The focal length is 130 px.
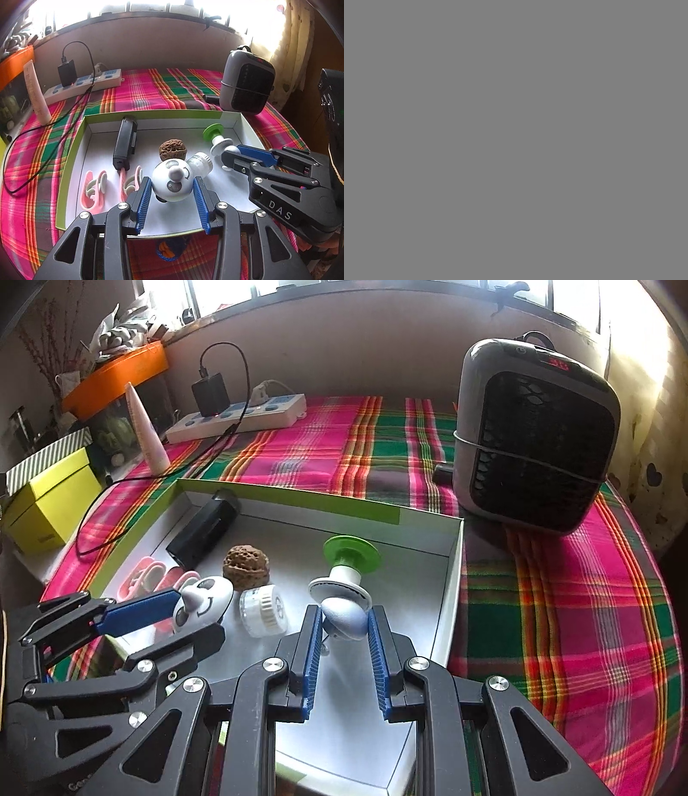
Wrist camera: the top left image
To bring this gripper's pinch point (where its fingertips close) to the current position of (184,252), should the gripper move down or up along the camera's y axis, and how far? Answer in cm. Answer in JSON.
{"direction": "down", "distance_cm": 6.7}

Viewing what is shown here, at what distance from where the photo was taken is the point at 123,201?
0.357 feet

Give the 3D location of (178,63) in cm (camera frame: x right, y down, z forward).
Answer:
(2.6, -32.0, 44.0)

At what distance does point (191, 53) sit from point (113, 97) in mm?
369

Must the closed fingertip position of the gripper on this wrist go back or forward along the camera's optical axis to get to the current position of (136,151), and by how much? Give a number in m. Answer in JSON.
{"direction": "forward", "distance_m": 0.035}

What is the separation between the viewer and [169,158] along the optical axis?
14.3cm

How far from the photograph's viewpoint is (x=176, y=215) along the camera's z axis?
0.395 ft

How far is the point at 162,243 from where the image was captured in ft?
0.309

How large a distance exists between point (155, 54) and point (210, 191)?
1.561 ft

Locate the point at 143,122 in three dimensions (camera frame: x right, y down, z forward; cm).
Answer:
(-3.9, -3.3, 17.8)

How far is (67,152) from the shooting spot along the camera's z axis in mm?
150

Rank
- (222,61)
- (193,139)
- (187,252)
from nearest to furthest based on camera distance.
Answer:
1. (187,252)
2. (193,139)
3. (222,61)

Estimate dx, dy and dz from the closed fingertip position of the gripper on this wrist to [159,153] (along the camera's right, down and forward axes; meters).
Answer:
(-0.016, -0.025, 0.036)

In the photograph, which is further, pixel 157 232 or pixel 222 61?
pixel 222 61

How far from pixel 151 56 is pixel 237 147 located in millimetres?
429

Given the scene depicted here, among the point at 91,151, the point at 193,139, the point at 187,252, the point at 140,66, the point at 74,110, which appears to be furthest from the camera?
the point at 140,66

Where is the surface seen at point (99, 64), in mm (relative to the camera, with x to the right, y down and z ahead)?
(-203, -232, 281)

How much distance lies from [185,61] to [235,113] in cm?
37.8

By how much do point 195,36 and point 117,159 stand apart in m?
0.515

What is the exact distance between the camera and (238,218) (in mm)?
62

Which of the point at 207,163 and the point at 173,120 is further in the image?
the point at 173,120

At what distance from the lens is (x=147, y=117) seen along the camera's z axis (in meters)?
0.174

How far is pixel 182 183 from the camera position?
0.364 ft

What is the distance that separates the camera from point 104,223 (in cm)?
6.3

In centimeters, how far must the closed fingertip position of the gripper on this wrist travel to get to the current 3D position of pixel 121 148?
6.3

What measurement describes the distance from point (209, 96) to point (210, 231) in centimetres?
26.8
